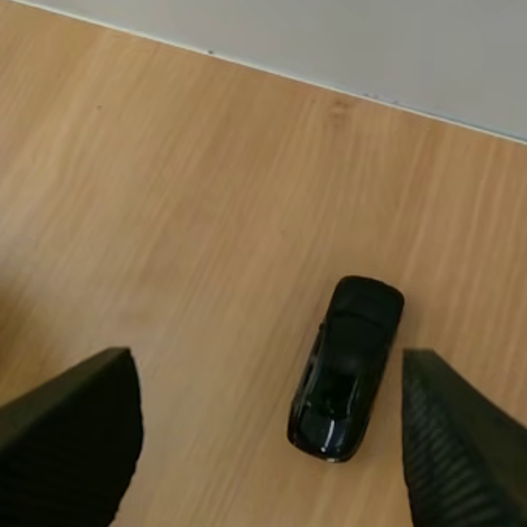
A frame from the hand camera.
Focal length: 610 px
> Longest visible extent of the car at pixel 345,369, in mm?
Roughly 66 mm.
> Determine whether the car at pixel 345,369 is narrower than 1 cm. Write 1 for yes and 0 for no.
0
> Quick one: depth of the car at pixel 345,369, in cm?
Roughly 21.2 cm.
